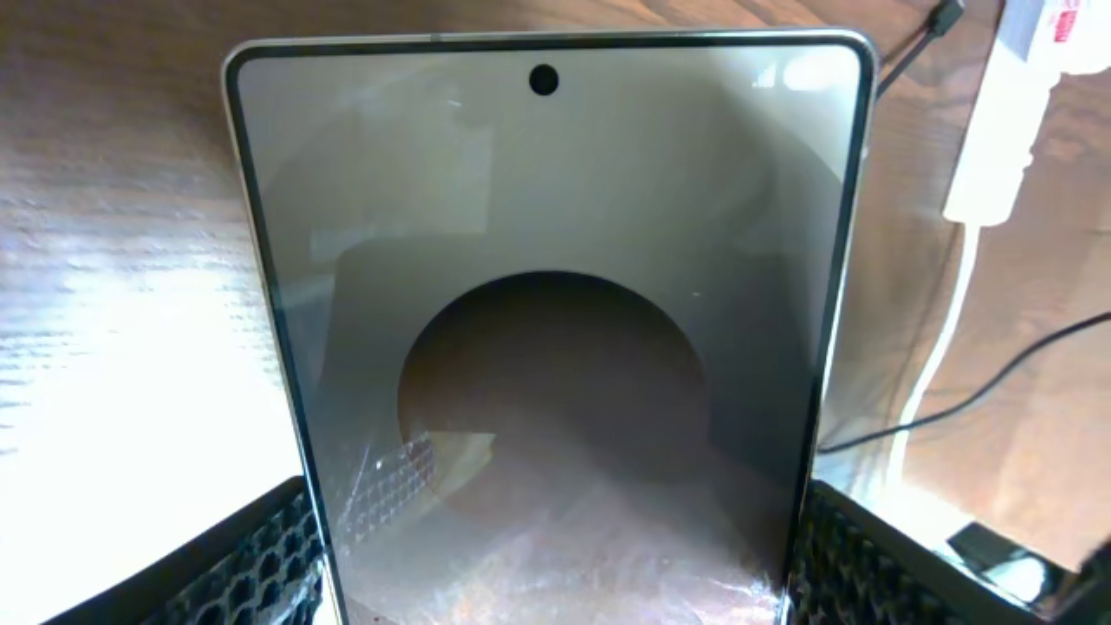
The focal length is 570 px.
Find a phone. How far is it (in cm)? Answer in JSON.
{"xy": [584, 181], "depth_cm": 6.8}
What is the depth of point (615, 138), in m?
0.066
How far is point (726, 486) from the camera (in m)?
0.087
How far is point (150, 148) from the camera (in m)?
0.136
